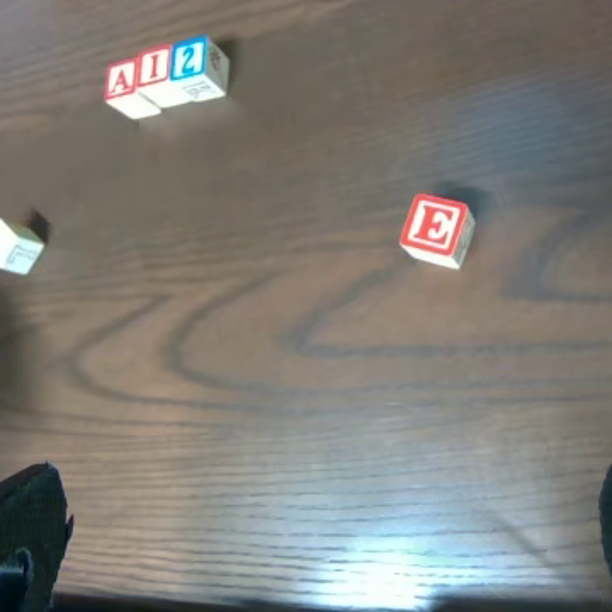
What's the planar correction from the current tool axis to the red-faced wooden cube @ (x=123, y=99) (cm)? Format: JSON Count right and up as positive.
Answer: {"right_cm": -15.3, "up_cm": 4.0}
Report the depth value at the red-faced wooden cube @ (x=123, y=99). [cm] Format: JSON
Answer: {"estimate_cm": 41.1}
